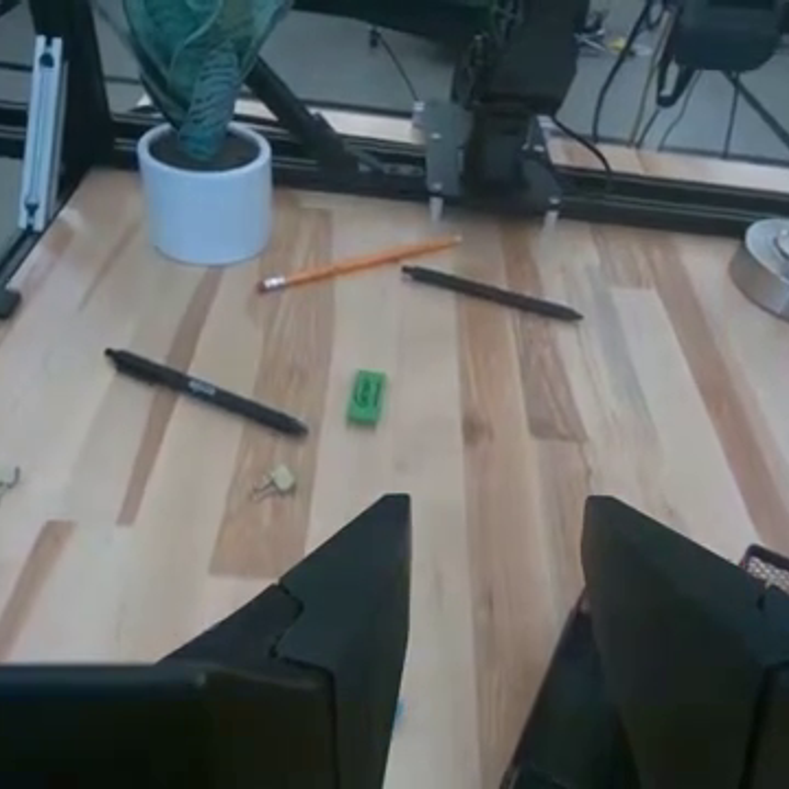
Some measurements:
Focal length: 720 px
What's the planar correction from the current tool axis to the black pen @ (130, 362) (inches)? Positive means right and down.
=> (-7.9, 3.1)
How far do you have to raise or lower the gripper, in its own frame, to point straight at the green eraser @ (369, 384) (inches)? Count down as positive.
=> 3.9
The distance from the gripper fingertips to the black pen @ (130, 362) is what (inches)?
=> 15.6
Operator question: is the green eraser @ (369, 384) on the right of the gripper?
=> no
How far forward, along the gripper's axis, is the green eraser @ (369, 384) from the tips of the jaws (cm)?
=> 34.2
